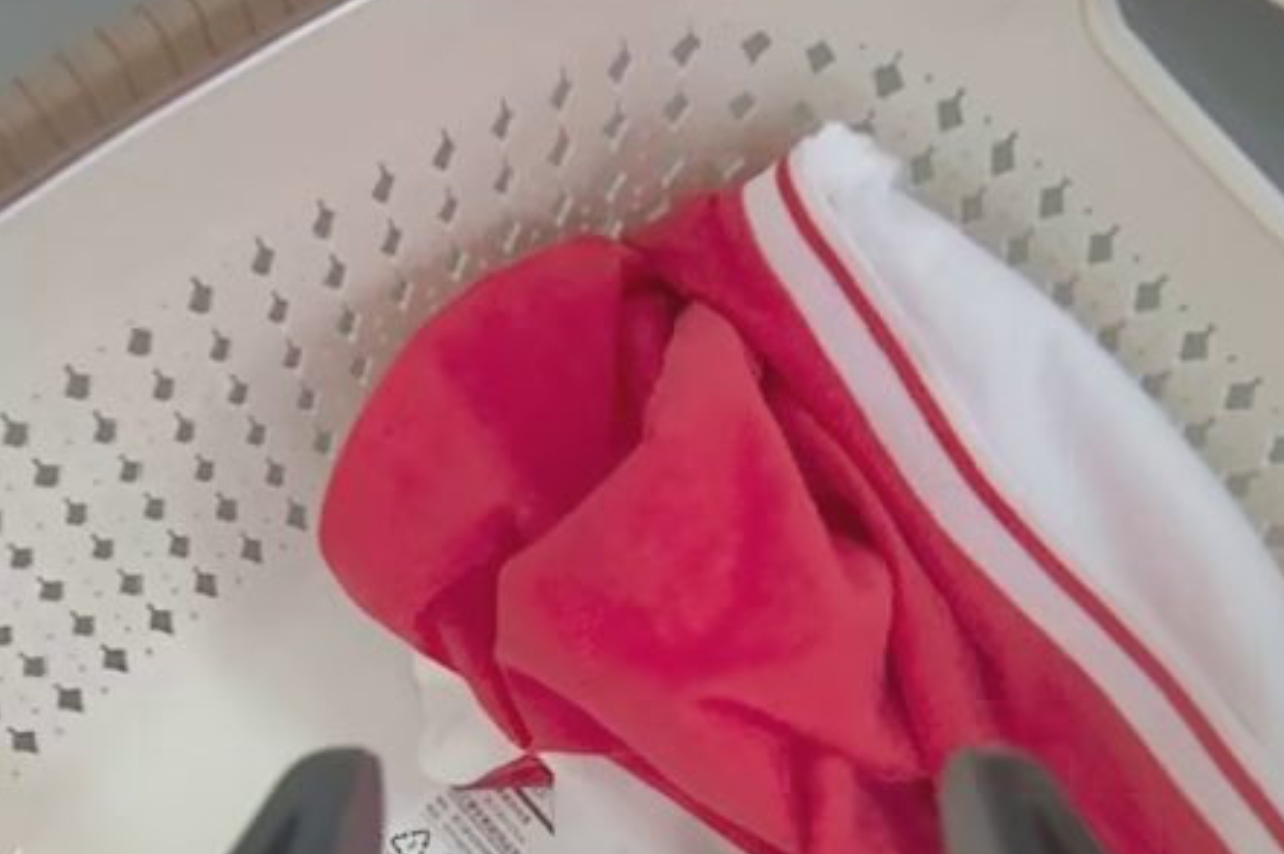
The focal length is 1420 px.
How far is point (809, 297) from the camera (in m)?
0.256
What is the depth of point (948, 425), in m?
0.255
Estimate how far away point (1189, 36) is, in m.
0.400
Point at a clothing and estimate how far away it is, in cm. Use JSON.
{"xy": [779, 524], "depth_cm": 22.9}
